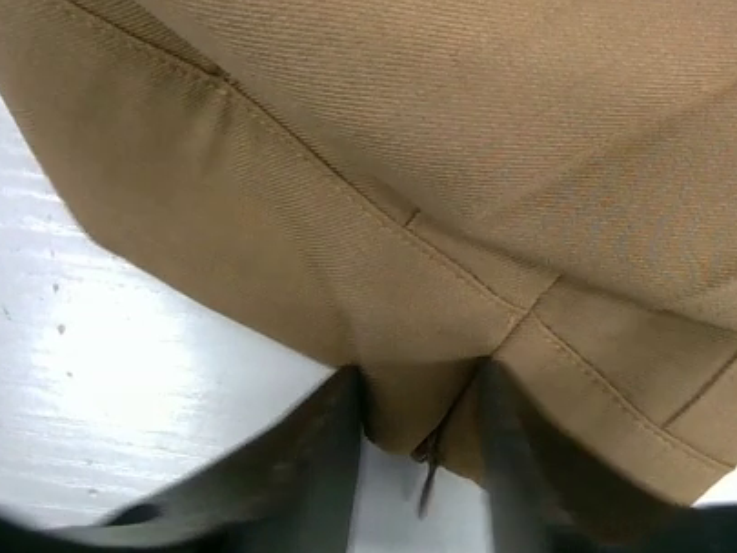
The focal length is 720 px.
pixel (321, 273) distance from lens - 137 mm
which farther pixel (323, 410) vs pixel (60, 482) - pixel (60, 482)
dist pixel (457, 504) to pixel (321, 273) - 61 mm
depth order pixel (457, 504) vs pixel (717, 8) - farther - pixel (457, 504)
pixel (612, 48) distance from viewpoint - 105 mm
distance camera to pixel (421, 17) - 104 mm
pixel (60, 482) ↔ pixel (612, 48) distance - 132 mm
